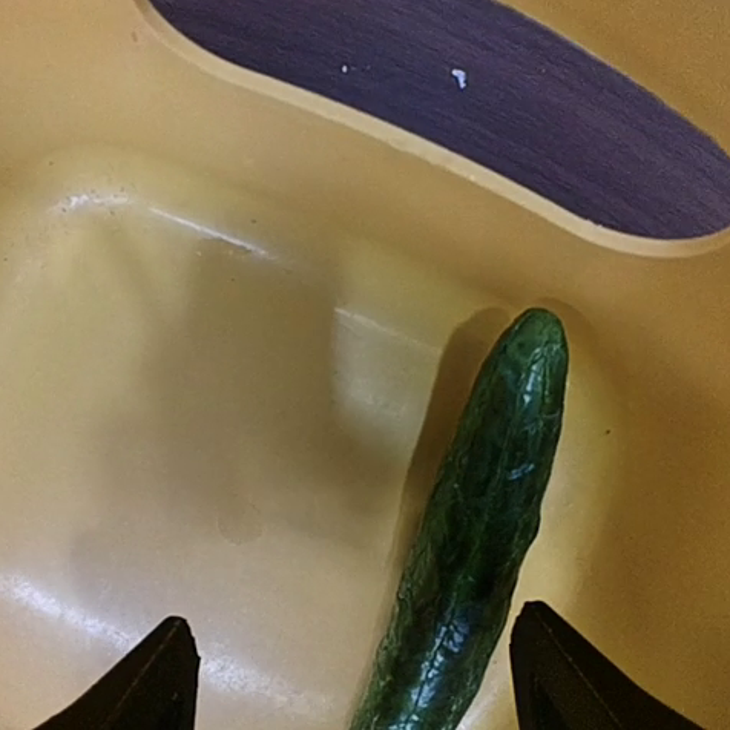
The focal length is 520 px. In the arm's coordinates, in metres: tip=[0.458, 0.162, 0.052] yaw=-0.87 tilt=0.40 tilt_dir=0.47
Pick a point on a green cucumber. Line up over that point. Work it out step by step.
Green cucumber: pixel (482, 516)
Where the gripper would land: (339, 563)
Gap right in the image ≈ 0.027 m
Gap up in the image ≈ 0.021 m
Image right, in the arm's axes = (cos(yaw), sin(yaw)) = (cos(-0.87), sin(-0.87)) = (0.645, -0.764)
Image up, in the arm's axes = (-sin(yaw), cos(yaw)) = (0.764, 0.645)
Move = gap right × image right + gap up × image up = 0.027 × (0.645, -0.764) + 0.021 × (0.764, 0.645) = (0.033, -0.007) m
Goal = tip + move = (0.458, 0.162) + (0.033, -0.007) = (0.491, 0.155) m
Distance to move = √(0.033² + (-0.007)²) = 0.034 m
Lined up to begin with (within 0.02 m)? 0.034 ≥ 0.02, so no
